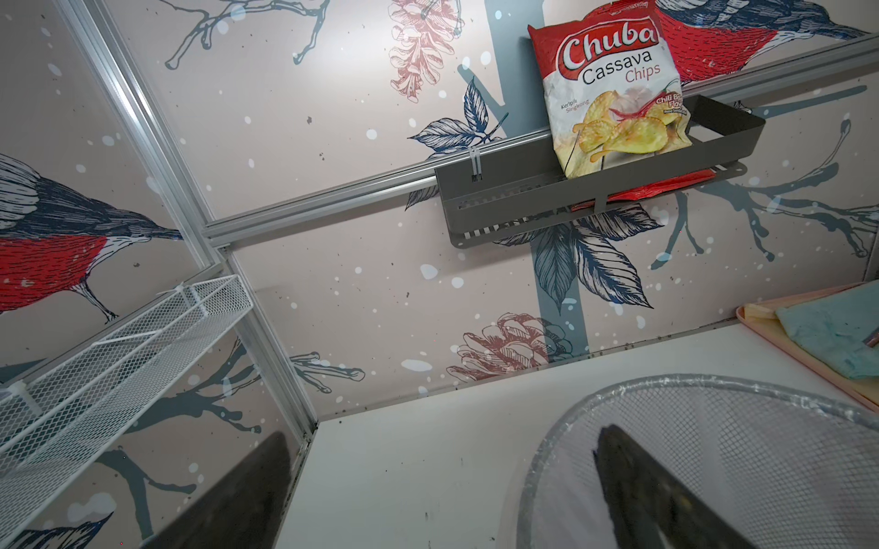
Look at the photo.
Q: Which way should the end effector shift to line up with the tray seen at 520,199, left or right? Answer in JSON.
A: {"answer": "right"}
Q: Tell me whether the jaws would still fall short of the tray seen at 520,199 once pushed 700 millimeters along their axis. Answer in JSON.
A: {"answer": false}
